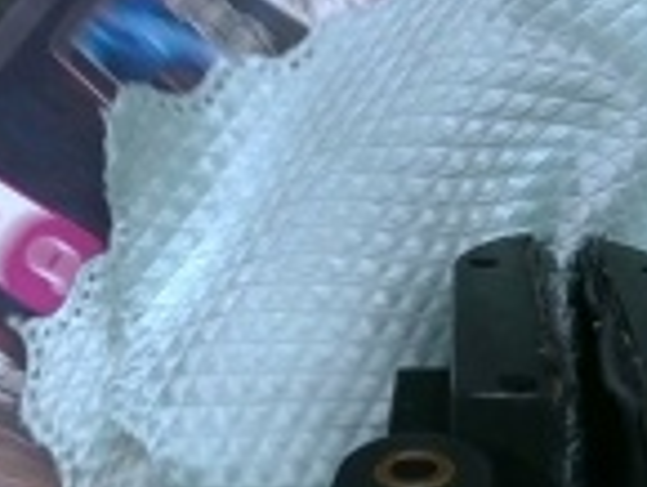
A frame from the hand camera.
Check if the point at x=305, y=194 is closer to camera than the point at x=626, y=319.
No

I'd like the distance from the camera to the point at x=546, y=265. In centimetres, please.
9.9 centimetres

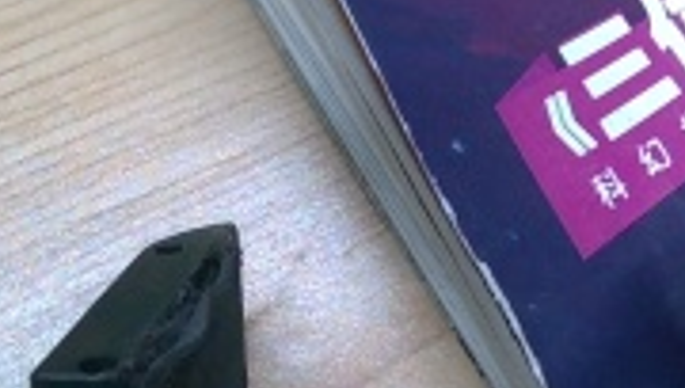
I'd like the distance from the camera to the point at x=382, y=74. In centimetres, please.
9.6 centimetres

